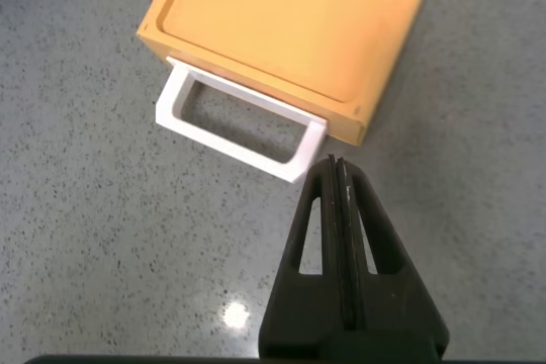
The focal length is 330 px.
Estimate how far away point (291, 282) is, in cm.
7.6
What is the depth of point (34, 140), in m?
0.340
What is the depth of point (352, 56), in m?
0.244
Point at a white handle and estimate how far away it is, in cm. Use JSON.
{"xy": [186, 74], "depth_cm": 28.8}
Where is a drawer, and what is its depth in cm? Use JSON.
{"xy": [305, 52], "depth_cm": 24.6}
